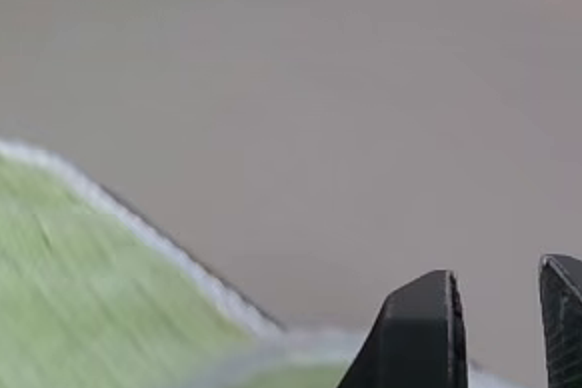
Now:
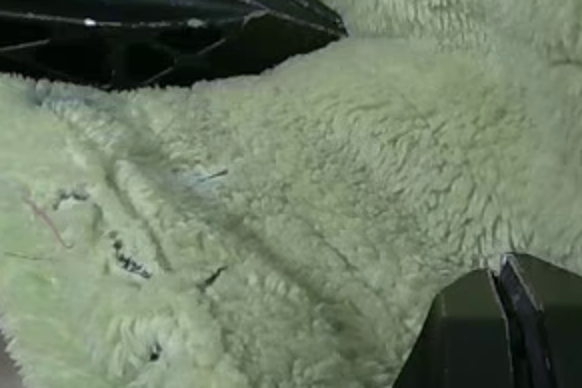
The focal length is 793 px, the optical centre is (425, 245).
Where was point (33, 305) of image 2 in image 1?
out of view
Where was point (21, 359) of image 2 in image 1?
out of view
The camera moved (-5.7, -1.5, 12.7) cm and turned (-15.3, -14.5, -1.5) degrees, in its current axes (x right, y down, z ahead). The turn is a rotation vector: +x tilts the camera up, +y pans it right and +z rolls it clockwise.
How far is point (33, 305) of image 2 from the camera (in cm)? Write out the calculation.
Match in image 1: out of view, so can't triangulate
Estimated depth: about 9.2 cm
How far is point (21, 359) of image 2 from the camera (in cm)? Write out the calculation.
Match in image 1: out of view, so can't triangulate
Estimated depth: about 9.0 cm
